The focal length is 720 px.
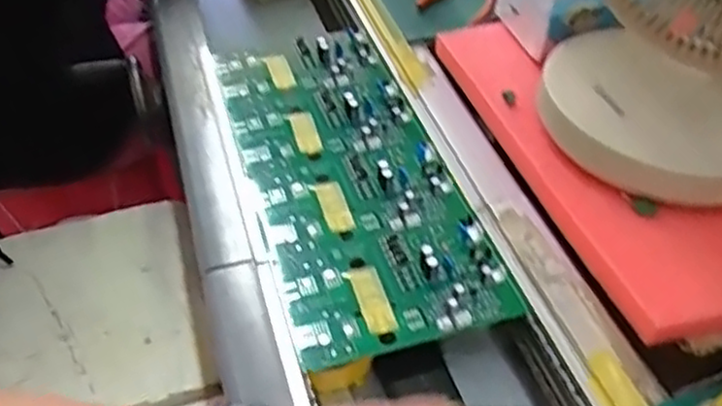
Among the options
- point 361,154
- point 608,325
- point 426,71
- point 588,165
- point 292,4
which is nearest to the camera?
point 608,325

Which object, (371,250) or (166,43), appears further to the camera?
(166,43)

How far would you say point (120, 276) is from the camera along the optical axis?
2.692 ft

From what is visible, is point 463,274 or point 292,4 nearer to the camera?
point 463,274

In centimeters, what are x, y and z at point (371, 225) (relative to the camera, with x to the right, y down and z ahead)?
(0.8, 1.8, 56.1)

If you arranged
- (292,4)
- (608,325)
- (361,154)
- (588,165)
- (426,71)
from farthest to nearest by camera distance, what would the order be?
(292,4) > (426,71) > (361,154) > (588,165) > (608,325)

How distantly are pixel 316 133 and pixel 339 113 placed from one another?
0.035 meters

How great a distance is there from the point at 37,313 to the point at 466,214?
50.2 centimetres

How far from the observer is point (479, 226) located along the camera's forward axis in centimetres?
55.3

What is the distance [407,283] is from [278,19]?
1.990ft

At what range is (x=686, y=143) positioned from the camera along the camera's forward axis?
508 mm

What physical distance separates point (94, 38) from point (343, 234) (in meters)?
0.977

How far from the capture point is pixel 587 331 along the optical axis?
0.468 meters

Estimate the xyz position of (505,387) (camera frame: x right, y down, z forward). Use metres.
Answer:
(0.109, 0.139, 0.545)

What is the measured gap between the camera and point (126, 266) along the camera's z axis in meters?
0.829

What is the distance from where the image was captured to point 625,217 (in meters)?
0.508

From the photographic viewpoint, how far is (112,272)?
827 millimetres

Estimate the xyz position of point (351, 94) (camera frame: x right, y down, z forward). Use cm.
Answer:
(-0.8, -9.8, 65.8)

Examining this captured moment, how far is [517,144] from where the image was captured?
1.893ft

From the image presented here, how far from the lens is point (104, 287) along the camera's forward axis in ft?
2.665

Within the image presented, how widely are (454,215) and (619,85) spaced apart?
0.157m

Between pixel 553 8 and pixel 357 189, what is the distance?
0.223 m
